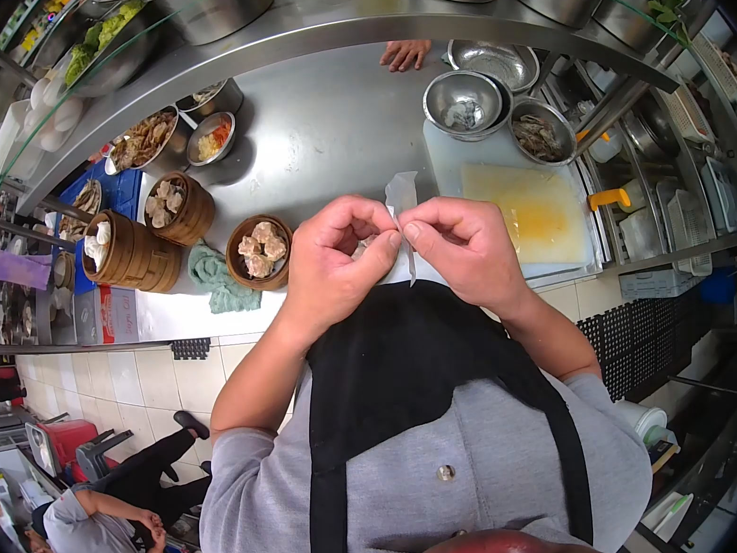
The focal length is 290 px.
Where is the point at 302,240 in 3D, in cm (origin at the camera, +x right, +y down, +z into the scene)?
(-5.1, -2.8, 21.9)

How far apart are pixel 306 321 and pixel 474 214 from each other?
0.16 metres

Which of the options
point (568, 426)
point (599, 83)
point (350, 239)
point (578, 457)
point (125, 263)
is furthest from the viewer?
point (599, 83)

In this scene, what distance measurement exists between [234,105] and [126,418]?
91.93 inches

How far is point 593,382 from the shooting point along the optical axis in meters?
0.25

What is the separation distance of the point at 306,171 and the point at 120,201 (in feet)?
3.83

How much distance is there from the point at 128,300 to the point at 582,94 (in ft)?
8.79

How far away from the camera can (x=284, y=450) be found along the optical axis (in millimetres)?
194

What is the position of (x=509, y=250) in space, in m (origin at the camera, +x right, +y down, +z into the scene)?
(0.113, -0.021, 0.213)

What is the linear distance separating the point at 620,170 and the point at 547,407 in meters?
2.08

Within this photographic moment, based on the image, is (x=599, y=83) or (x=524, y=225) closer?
(x=524, y=225)

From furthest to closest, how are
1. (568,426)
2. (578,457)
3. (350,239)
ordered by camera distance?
(350,239)
(568,426)
(578,457)

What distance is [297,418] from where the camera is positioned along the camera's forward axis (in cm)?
23.1

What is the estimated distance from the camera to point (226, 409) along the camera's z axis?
11.59 inches

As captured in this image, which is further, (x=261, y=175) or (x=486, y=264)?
(x=261, y=175)

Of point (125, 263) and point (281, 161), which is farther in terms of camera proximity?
point (281, 161)

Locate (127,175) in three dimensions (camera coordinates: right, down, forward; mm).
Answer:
(-1203, -503, 1010)

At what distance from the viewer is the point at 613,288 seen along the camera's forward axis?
4.445 ft

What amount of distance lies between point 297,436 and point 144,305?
66.9cm

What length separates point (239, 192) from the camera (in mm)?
614

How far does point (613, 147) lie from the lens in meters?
1.01

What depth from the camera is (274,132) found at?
626mm

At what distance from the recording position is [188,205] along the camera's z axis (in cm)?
50.0
